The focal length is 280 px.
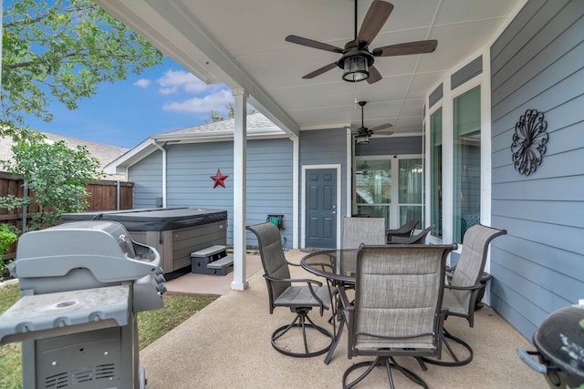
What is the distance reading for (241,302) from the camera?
3334mm

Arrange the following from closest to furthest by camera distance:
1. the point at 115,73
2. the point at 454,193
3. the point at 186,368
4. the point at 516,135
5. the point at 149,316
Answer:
the point at 186,368, the point at 516,135, the point at 149,316, the point at 454,193, the point at 115,73

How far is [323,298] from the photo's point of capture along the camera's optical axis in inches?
90.4

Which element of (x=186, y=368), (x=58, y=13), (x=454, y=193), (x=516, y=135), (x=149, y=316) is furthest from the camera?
(x=58, y=13)

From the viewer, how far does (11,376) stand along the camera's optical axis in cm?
202

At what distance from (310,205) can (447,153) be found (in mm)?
3265

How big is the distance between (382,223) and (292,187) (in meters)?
3.45

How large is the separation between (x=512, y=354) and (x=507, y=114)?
2.16 m

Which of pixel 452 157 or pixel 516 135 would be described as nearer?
pixel 516 135

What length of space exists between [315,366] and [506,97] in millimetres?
3044

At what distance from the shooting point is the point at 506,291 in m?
2.76

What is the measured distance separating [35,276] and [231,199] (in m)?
6.08

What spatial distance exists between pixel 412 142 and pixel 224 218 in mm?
4865

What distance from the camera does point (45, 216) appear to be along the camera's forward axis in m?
5.00

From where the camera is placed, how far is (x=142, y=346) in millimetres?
2432

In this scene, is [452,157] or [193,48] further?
[452,157]

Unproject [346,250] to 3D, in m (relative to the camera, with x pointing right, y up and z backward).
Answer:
(0.63, -0.65, -3.24)

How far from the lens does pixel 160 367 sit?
2045mm

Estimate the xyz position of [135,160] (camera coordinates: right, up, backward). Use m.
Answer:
(-4.41, 0.95, -7.84)

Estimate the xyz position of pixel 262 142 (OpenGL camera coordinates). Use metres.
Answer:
(-0.75, 1.32, -7.05)

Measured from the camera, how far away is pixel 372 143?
23.3 feet

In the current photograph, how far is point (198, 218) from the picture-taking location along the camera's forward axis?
506 cm

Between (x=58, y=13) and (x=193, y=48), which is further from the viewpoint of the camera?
(x=58, y=13)
